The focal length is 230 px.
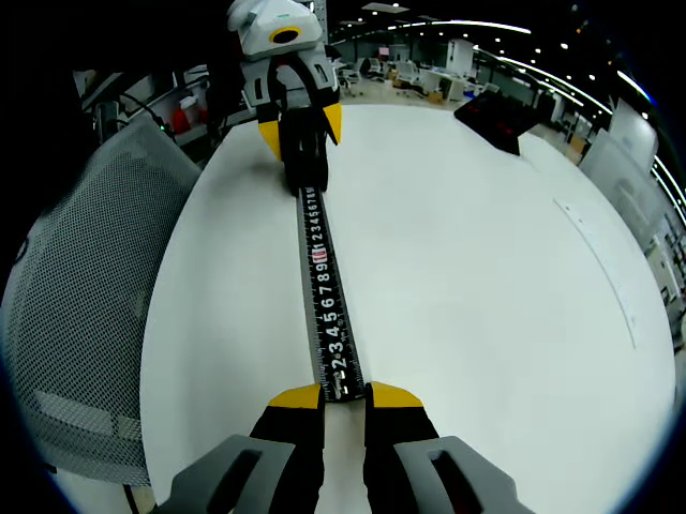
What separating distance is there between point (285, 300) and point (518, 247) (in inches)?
9.05

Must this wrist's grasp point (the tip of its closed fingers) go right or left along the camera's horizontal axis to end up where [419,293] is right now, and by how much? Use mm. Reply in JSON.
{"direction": "right", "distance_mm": 51}

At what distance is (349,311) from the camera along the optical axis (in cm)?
15.4

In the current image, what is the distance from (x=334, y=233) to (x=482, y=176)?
239mm

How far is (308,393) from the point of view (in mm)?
88

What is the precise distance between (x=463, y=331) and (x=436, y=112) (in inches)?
22.26

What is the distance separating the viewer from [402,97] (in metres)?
2.856

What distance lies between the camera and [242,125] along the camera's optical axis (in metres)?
0.441

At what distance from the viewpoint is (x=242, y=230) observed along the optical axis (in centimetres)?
20.5

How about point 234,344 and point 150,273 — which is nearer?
point 234,344

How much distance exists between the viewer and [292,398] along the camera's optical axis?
0.082 metres

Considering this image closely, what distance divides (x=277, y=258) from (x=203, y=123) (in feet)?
3.997

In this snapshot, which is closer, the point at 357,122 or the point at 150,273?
the point at 150,273

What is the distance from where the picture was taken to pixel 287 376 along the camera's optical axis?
0.129 m

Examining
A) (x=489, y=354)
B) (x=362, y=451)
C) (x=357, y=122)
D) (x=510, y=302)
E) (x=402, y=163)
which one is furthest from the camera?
(x=357, y=122)

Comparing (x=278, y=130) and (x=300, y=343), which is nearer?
(x=300, y=343)

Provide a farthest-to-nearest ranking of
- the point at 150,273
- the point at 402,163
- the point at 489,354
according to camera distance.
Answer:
the point at 402,163 > the point at 150,273 > the point at 489,354

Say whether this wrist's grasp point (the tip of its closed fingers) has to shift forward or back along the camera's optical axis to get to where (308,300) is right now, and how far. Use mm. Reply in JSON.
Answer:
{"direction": "forward", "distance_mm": 30}

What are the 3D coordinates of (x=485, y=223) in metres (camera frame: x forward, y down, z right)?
(0.205, -0.052, 0.148)

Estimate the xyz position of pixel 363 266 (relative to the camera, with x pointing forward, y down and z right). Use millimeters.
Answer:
(175, -4, 14)

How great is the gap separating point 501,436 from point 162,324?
27.6 centimetres

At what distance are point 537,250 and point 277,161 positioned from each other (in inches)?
14.08

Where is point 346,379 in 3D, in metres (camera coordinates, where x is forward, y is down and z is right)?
(0.116, 0.060, 0.001)

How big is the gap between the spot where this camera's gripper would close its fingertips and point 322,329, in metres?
0.034

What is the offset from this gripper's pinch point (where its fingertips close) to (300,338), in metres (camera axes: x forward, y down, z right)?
(0.018, -0.017, -0.033)

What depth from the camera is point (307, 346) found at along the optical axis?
0.461 feet

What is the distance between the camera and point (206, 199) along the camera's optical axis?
0.247 m
